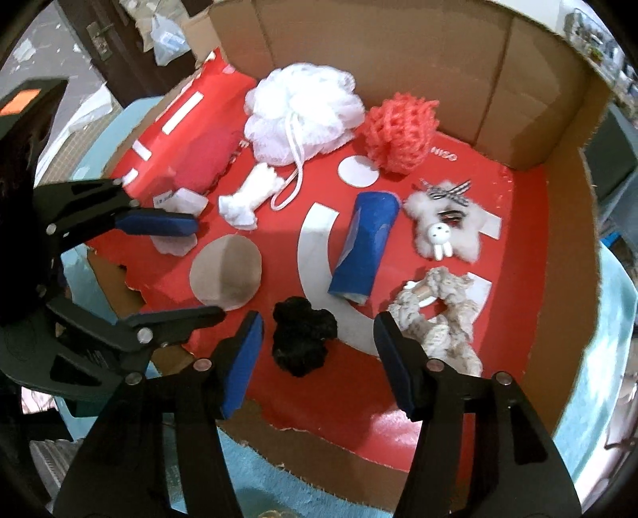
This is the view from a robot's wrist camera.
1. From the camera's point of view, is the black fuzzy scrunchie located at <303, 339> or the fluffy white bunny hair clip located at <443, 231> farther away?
the fluffy white bunny hair clip
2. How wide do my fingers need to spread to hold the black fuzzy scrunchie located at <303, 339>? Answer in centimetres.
2.9 centimetres
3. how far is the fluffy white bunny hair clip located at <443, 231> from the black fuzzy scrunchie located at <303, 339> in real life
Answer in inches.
4.0 inches
